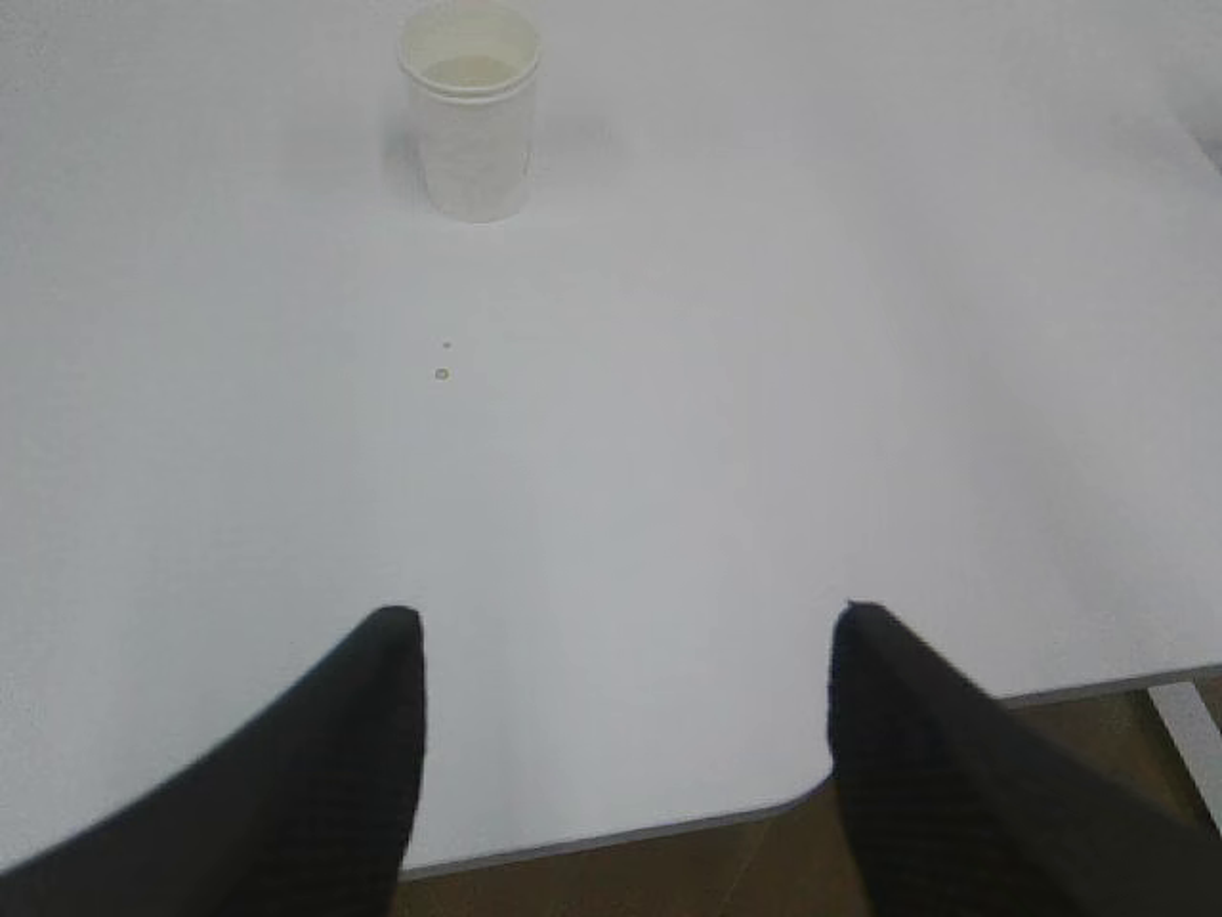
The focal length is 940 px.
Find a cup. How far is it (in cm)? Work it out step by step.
Location: (470, 111)
Edges: (409, 111), (533, 111)
Size in the image = 533 - 409 = 124 px
Real size ≈ 5.9 cm
Depth = focal length · real size / size in the image = 940 · 5.9 / 124 = 44.7 cm
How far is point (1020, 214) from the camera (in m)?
0.529
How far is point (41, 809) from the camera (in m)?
0.314
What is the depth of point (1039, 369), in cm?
46.1
